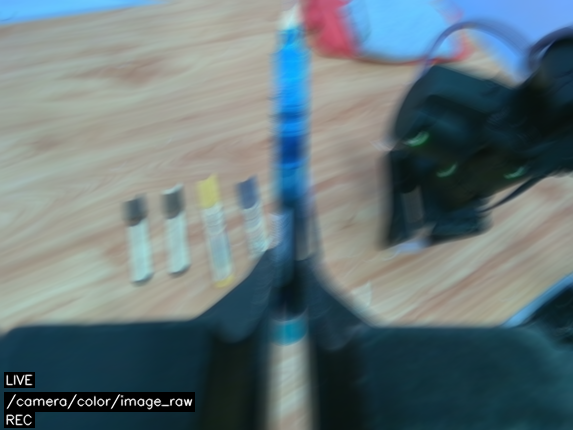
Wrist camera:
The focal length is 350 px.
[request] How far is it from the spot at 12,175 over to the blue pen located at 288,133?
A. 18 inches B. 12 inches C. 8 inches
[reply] A
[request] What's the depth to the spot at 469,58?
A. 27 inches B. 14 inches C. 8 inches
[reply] A
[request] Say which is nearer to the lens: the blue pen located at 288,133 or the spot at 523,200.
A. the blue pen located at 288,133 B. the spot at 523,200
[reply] A
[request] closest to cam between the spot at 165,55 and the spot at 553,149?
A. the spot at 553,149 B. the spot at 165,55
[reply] A
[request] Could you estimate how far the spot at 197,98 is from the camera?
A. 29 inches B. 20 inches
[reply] B
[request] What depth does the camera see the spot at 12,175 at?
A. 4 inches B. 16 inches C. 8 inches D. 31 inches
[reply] B
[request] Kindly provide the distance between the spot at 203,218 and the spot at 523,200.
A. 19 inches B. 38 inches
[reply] A
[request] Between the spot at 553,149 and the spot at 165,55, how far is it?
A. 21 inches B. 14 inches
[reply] A
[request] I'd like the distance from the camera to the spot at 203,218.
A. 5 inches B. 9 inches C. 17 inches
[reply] C
